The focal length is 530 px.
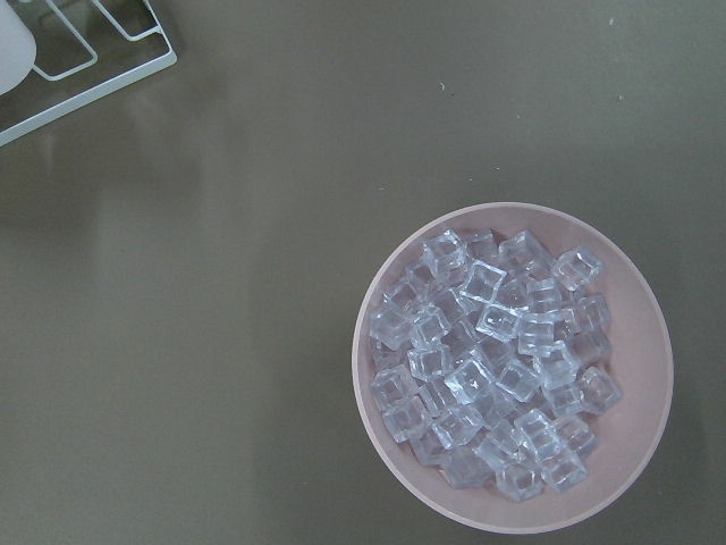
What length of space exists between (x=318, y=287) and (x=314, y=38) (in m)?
0.21

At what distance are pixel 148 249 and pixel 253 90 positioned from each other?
0.16m

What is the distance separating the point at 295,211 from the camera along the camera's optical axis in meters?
0.43

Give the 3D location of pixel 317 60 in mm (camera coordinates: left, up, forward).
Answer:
(40, 182, 448)

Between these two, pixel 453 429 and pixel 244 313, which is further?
pixel 244 313

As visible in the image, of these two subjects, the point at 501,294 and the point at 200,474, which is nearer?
the point at 501,294

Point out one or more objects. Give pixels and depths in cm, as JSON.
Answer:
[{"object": "round pink bowl", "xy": [649, 385], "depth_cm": 33.8}]

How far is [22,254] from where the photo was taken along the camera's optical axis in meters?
0.41

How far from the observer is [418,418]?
1.127 ft

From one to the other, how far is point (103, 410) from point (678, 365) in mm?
451

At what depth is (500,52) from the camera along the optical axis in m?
0.46

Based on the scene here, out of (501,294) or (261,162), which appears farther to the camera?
(261,162)

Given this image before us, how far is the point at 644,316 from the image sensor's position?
1.107ft

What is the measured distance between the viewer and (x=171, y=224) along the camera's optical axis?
42.3cm

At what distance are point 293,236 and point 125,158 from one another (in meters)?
0.15

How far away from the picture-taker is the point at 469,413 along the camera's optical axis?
35.4cm

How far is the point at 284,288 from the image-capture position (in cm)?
41.9

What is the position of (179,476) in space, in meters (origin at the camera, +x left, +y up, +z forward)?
(0.138, -0.150, 0.395)
